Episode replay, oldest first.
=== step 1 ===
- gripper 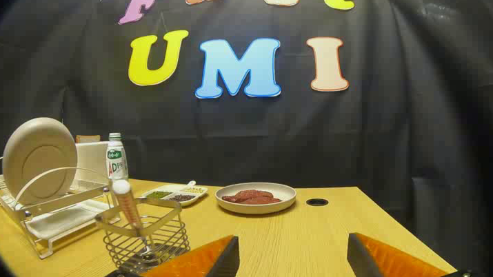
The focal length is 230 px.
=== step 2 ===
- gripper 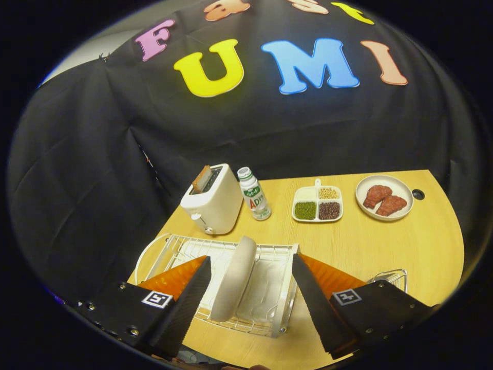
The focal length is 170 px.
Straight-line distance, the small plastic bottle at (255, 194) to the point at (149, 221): 32.9 in.
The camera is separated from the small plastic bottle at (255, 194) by 18.3 in.
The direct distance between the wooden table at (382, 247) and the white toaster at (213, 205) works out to 19.0 in.
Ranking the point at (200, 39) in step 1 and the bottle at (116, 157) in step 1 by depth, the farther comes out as the point at (200, 39) in step 1.
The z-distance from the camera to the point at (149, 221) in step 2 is 36.7 in.
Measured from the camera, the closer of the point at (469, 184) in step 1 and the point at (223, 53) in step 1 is the point at (469, 184) in step 1.
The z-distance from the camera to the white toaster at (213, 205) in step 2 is 17.8 in.
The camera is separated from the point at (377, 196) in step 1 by 31.4 in.
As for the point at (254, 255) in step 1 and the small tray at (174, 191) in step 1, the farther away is the small tray at (174, 191) in step 1.
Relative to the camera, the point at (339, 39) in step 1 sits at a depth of 34.0 in.
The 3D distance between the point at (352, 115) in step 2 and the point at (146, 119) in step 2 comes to 39.2 in.
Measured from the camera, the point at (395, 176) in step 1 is 29.9 in away.
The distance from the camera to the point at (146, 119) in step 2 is 28.7 in.
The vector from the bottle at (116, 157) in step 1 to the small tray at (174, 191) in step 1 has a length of 8.1 in.
